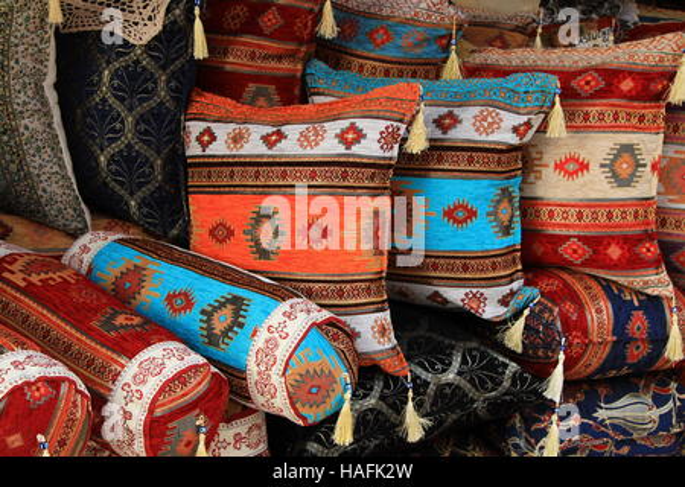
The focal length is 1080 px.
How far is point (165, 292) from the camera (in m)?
1.460
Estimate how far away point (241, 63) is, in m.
1.730
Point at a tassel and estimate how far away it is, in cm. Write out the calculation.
Position in the image: (344, 419)
Edges: (343, 445), (347, 376)
Size in pixels = √((347 − 343)² + (445 − 376)²) = 69 px
True size ≈ 9.2 cm
Distance from the camera = focal length × true size ÷ size in pixels = 1080 × 9.2 ÷ 69 = 144.0 cm
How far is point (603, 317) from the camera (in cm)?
174.9
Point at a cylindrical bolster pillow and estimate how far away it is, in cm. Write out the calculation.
Position in the image: (230, 321)
Edges: (78, 239), (343, 385)
Size in pixels = √((343 − 78)² + (385 − 239)²) = 303 px
True size ≈ 39.6 cm
Distance from the camera = focal length × true size ÷ size in pixels = 1080 × 39.6 ÷ 303 = 141.1 cm
